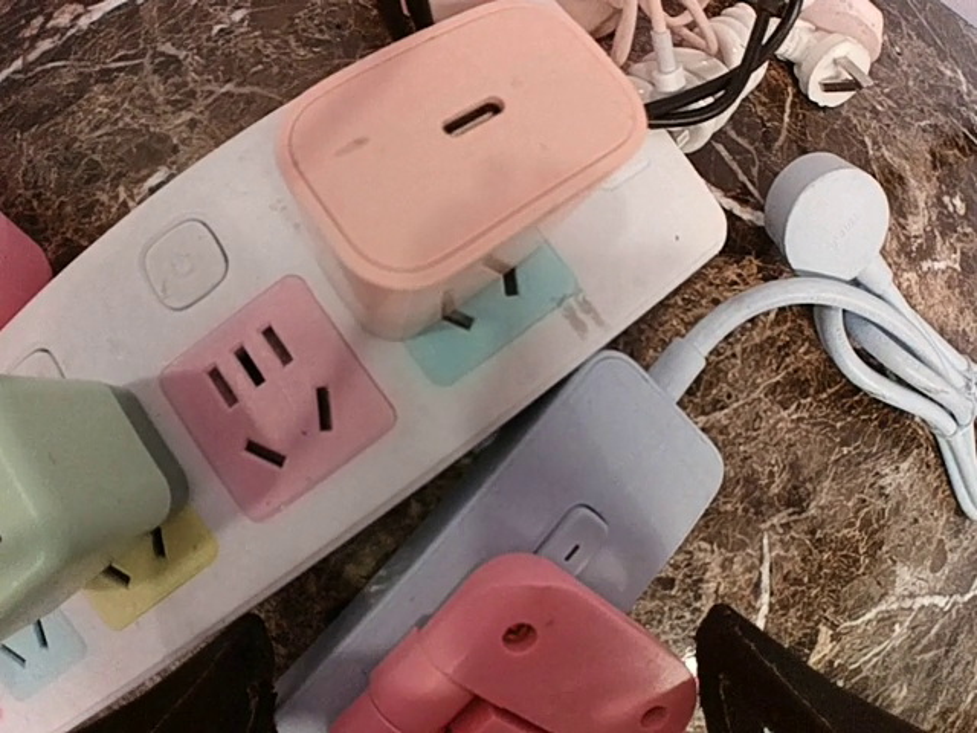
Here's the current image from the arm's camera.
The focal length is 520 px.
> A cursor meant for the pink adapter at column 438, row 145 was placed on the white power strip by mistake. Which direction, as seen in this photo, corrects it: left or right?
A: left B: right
B: right
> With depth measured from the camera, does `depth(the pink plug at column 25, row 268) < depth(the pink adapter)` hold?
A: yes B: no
B: no
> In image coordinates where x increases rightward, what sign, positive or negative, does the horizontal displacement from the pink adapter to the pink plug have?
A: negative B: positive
A: negative
